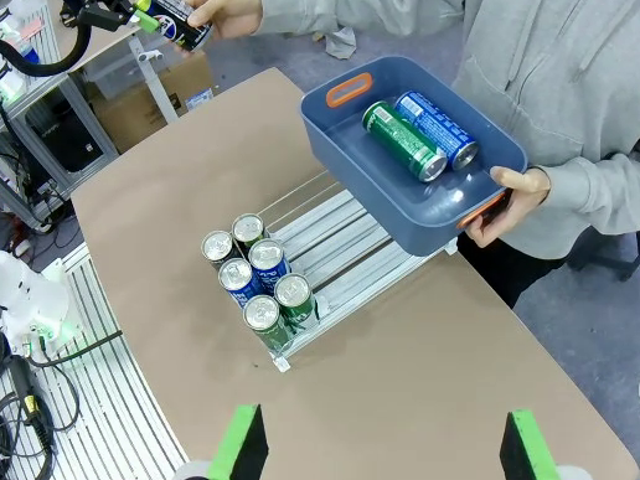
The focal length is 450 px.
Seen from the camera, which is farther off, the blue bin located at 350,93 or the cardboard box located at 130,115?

the cardboard box

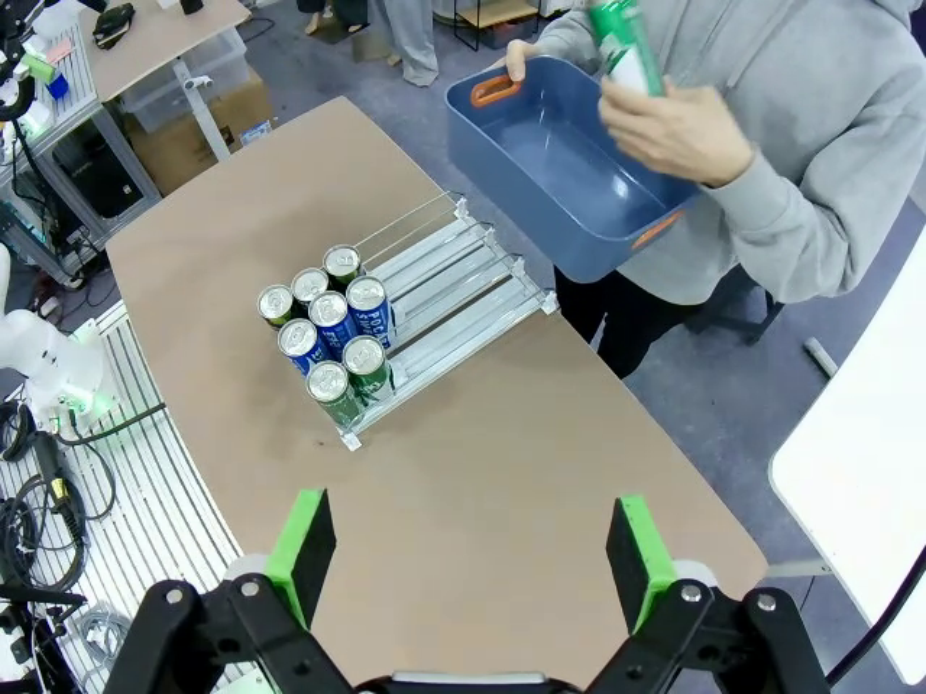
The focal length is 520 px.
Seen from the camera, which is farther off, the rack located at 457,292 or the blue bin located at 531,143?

the rack

